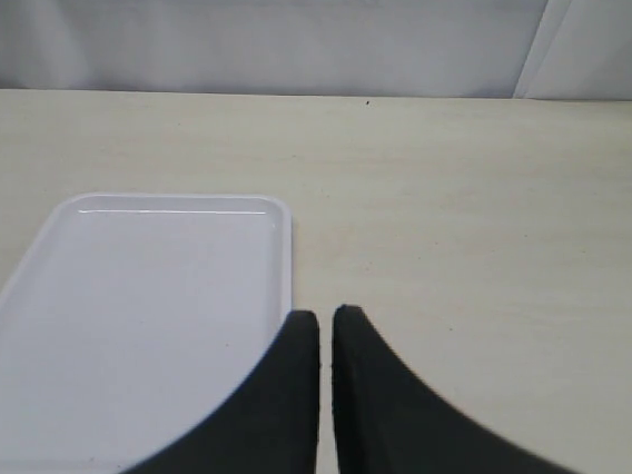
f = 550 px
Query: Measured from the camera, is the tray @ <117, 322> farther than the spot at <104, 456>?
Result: yes
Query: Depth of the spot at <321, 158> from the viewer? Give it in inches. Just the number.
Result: 22.1
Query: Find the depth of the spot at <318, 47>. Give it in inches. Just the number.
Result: 25.7
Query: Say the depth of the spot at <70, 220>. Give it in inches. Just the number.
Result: 18.0
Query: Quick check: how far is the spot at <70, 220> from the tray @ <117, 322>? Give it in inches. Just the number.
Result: 5.3
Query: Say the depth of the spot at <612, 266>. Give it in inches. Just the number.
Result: 17.2
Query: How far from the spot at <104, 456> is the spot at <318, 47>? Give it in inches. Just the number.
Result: 20.2
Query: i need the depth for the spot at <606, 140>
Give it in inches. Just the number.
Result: 24.3
